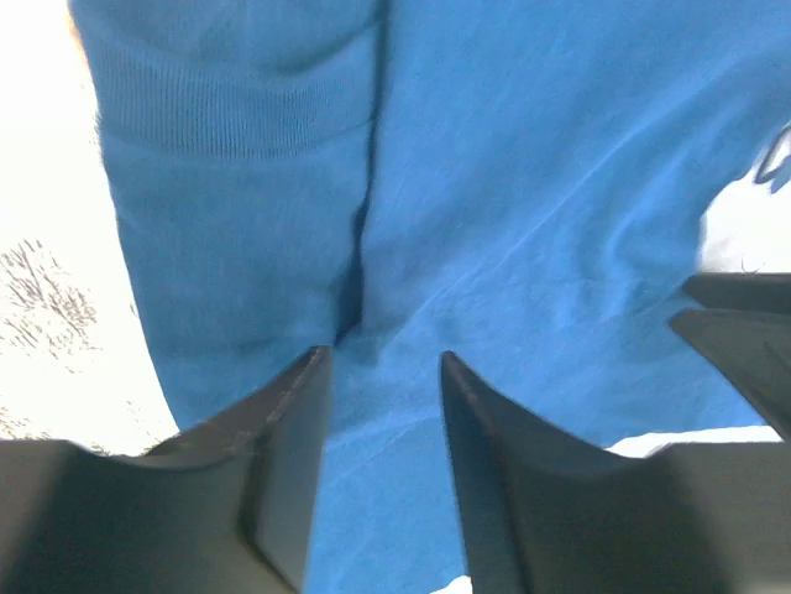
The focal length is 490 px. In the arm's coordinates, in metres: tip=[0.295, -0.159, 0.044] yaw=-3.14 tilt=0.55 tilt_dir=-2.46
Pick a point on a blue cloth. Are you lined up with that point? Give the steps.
Blue cloth: pixel (408, 180)
Spot straight below the gripper: (345, 310)
Gap right in the image ≈ 0.022 m
Gap up in the image ≈ 0.046 m
Image right, in the arm's axes = (cos(yaw), sin(yaw)) = (cos(-3.14), sin(-3.14)) = (-1.000, -0.002)
Image up, in the arm's axes = (-sin(yaw), cos(yaw)) = (0.002, -1.000)
Move = gap right × image right + gap up × image up = 0.022 × (-1.000, -0.002) + 0.046 × (0.002, -1.000) = (-0.022, -0.046) m
Goal = tip + move = (0.295, -0.159) + (-0.022, -0.046) = (0.273, -0.205) m
Length of the move = √((-0.022)² + (-0.046)²) = 0.051 m
Lined up (within 0.02 m)? 0.051 ≥ 0.02, so no
